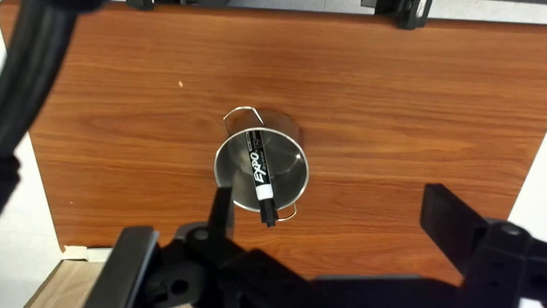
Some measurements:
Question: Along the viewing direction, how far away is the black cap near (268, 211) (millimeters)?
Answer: 348 mm

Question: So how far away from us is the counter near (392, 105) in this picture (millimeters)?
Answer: 385 mm

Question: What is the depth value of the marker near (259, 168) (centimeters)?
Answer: 36.0 cm

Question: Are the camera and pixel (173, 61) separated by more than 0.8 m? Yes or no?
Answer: no

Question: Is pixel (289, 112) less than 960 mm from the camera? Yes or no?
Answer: yes

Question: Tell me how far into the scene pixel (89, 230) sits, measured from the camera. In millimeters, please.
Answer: 484 mm

